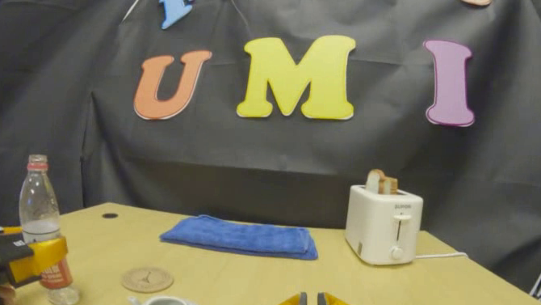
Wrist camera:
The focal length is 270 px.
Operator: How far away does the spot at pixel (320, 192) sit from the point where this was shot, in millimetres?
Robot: About 757 mm from the camera.
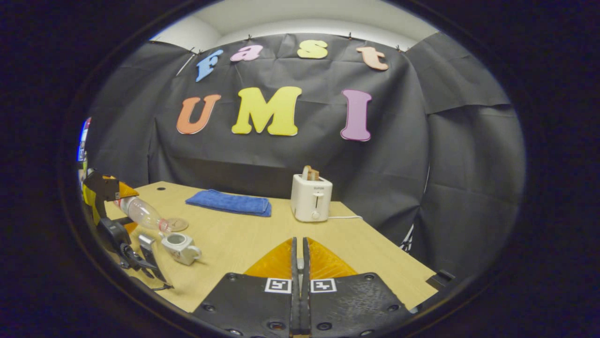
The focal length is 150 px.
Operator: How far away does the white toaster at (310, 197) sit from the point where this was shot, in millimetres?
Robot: About 529 mm from the camera.
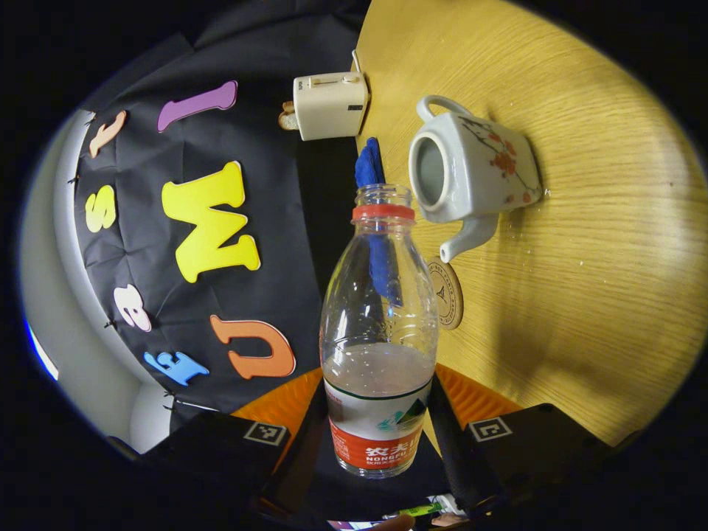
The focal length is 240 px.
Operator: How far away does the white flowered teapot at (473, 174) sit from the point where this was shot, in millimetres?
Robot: About 98 mm from the camera.
